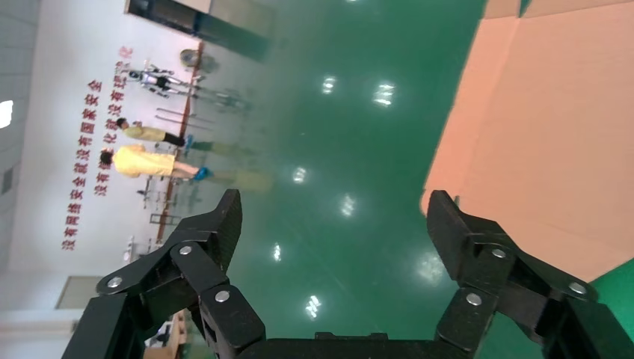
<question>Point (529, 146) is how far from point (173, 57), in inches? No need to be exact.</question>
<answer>approx. 244 in</answer>
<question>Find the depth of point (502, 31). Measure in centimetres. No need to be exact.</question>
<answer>approx. 40 cm</answer>
